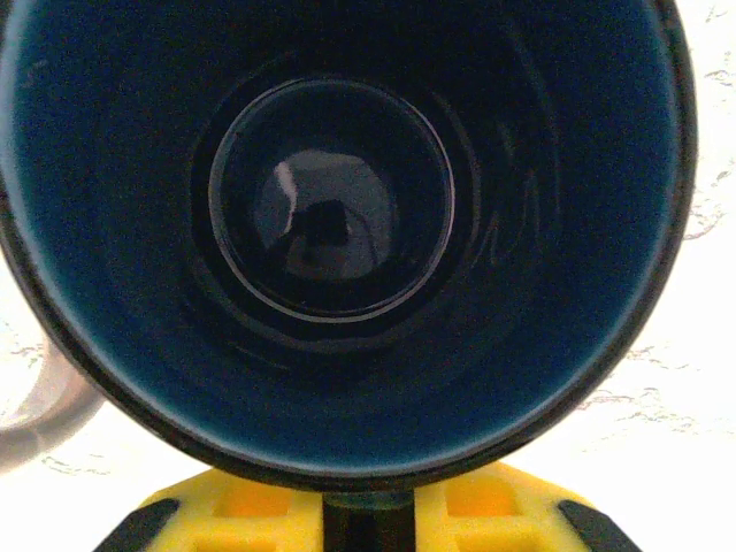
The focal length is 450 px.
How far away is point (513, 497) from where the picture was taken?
6.7 cm

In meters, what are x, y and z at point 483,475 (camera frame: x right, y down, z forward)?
(0.018, 0.031, 0.071)

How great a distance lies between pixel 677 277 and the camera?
0.533 feet

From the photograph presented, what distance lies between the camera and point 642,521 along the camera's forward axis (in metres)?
0.163

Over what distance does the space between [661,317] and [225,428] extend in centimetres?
16.2

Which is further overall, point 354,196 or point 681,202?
point 354,196

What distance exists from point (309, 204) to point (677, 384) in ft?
0.482

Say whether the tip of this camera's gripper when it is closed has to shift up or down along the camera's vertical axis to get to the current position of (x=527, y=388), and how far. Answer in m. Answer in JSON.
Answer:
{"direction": "up", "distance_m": 0.020}

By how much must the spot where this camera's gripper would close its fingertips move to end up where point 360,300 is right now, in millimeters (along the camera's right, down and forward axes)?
(-3, -30, 46)

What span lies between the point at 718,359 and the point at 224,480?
0.590ft

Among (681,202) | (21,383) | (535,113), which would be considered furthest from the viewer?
(21,383)

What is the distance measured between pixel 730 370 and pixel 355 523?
0.168 m

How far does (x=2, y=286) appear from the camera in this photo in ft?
0.429

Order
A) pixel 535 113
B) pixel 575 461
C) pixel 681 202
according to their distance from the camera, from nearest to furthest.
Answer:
1. pixel 681 202
2. pixel 535 113
3. pixel 575 461

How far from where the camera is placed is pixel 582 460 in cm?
15.9

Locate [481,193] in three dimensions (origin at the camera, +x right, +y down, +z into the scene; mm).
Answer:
(30, -23, 121)

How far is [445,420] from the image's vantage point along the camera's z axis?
0.068 m

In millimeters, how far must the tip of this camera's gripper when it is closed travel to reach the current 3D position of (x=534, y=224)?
59

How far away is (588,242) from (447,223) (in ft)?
0.199

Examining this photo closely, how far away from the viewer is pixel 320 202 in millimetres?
138

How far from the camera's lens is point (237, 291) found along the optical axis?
13.2cm

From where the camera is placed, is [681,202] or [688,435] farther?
[688,435]

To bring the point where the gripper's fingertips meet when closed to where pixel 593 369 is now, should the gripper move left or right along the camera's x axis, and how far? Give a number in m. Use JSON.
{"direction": "right", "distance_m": 0.031}

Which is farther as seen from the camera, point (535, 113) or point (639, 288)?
point (535, 113)

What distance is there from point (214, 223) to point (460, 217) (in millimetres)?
71

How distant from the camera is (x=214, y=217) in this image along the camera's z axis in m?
0.131

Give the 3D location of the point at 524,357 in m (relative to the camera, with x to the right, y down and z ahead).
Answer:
(0.025, 0.012, 0.072)
